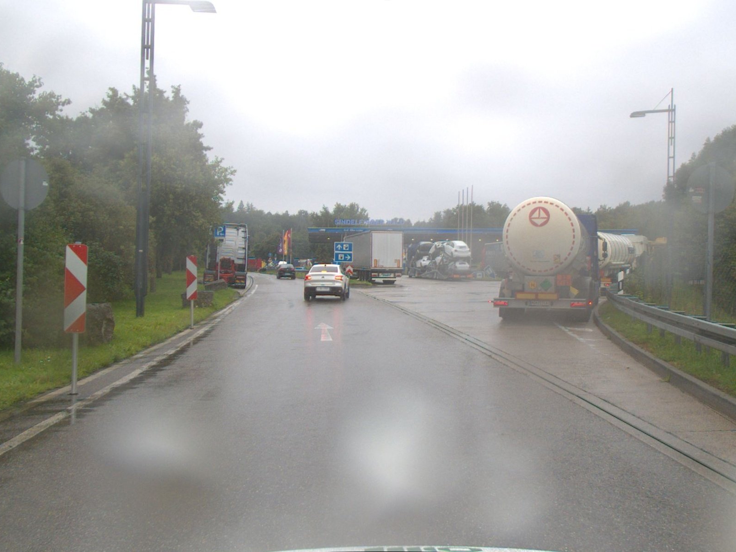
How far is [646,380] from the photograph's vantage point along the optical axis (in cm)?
994

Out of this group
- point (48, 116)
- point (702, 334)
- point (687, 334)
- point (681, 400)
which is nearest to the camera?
point (681, 400)

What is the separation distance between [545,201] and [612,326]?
3.66 m

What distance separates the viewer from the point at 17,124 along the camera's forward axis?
1290 cm

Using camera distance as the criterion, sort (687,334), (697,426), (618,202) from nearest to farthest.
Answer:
(697,426)
(687,334)
(618,202)

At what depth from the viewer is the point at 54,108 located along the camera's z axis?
13.4 m

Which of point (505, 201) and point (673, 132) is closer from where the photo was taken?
point (505, 201)

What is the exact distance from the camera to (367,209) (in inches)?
2254

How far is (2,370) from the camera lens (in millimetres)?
10362

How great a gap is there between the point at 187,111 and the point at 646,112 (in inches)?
919

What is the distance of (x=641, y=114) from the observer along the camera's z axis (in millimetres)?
34394

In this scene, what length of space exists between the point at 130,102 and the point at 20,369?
1259 inches

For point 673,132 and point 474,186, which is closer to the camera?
point 474,186

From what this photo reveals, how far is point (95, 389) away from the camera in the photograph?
881 cm

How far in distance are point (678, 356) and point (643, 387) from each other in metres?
1.84

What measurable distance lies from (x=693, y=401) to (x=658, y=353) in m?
3.11

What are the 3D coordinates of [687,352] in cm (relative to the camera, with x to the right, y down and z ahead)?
(485, 110, 1115)

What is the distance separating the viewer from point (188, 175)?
30.5m

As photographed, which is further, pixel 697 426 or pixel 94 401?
pixel 94 401

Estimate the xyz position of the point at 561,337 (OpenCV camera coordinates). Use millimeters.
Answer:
(4172, 1262, 15878)

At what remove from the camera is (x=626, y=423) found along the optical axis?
723 centimetres

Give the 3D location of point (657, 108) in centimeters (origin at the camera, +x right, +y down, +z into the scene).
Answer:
(1337, -736, 3400)

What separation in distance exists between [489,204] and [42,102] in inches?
443
